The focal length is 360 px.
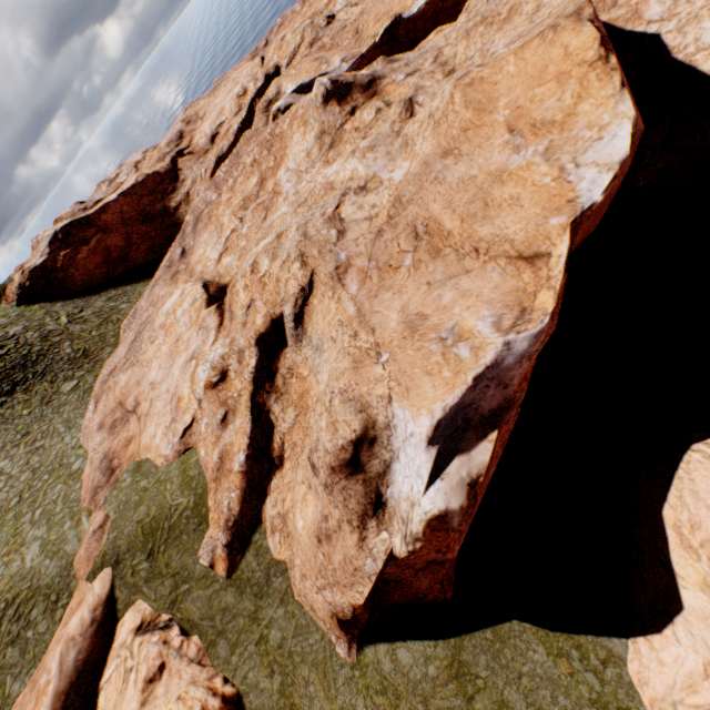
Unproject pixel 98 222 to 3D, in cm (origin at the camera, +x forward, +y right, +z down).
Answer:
(4109, -2973, -1535)

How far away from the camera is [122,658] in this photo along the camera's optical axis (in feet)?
52.3

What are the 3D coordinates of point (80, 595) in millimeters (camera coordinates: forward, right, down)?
(18328, -14176, 12400)

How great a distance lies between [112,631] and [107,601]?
136 cm

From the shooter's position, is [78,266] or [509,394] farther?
[78,266]

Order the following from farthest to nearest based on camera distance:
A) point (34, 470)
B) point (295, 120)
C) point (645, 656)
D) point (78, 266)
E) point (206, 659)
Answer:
point (78, 266)
point (295, 120)
point (34, 470)
point (206, 659)
point (645, 656)

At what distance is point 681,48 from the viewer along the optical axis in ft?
68.2

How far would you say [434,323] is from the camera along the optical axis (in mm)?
13703

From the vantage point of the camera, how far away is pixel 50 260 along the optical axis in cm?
3991

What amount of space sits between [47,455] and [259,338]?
21622 mm

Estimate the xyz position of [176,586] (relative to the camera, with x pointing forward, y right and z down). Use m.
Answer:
(17.31, -8.68, 11.28)

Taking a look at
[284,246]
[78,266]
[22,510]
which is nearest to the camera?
[284,246]

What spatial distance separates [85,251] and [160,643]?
42.0m

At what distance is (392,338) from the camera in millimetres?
13938

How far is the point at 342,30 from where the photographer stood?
40469 millimetres

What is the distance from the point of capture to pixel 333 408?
14.0 metres

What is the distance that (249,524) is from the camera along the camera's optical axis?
17.6 metres

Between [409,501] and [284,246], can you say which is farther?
[284,246]

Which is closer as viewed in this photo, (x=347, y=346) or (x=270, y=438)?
(x=347, y=346)

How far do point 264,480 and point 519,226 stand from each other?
16297 mm

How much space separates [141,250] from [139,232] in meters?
2.04

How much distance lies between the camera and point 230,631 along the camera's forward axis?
51.7 feet

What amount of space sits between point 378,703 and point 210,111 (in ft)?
223
